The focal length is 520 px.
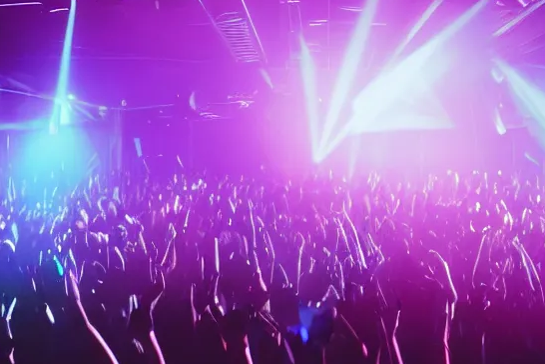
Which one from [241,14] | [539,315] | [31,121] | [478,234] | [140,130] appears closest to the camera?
[539,315]

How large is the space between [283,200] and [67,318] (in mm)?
3950

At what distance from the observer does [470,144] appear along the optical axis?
38.6 ft

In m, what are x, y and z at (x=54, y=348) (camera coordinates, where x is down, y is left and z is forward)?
(1.01, 1.33, 3.13)

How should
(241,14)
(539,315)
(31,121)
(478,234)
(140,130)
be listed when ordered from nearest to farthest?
(539,315)
(478,234)
(241,14)
(31,121)
(140,130)

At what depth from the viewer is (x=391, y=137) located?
12885mm

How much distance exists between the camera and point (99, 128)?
40.7 ft

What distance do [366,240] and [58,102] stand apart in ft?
25.7

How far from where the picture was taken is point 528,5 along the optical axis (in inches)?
259

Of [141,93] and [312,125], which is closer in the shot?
[141,93]

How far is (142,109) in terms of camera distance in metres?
12.0

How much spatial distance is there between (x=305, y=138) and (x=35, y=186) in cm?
657

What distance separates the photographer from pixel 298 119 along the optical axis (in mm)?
13275

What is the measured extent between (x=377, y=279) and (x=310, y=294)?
98 centimetres

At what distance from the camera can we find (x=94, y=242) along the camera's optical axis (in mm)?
3955

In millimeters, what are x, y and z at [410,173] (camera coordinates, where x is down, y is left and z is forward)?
(-209, -3312, 12651)

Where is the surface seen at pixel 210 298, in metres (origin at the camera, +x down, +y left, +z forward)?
(0.65, 0.35, 2.90)

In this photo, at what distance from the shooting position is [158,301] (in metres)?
3.35

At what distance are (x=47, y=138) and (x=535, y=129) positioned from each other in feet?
34.3

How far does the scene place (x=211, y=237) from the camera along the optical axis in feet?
12.5

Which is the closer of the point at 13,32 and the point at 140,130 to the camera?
the point at 13,32

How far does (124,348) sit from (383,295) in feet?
5.33

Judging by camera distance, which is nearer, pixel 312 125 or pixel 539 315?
pixel 539 315
